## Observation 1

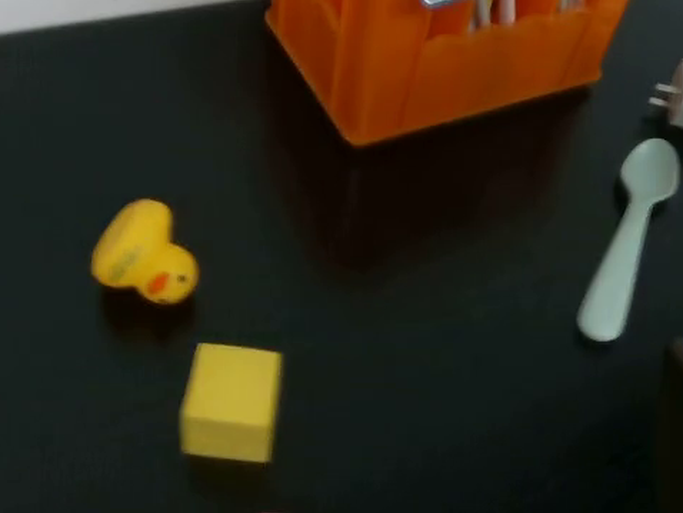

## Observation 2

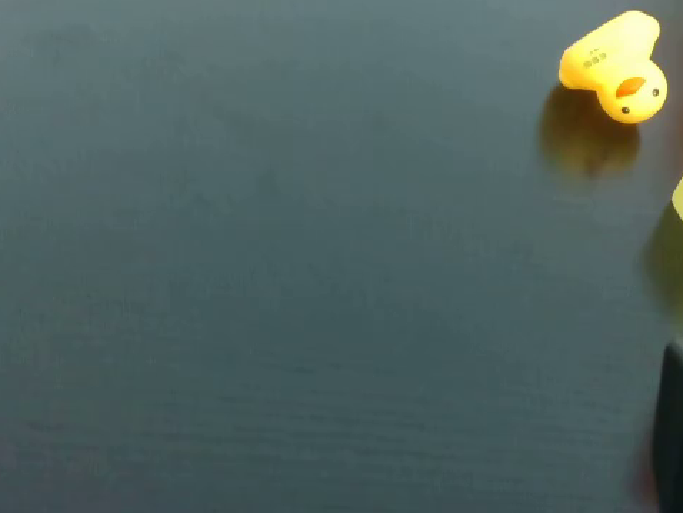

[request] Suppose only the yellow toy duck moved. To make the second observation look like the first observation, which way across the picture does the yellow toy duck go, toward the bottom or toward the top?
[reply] toward the bottom
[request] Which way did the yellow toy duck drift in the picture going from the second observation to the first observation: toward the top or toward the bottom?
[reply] toward the bottom
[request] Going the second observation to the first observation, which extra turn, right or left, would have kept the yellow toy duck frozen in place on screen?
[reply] left
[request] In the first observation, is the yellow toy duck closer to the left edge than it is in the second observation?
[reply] yes
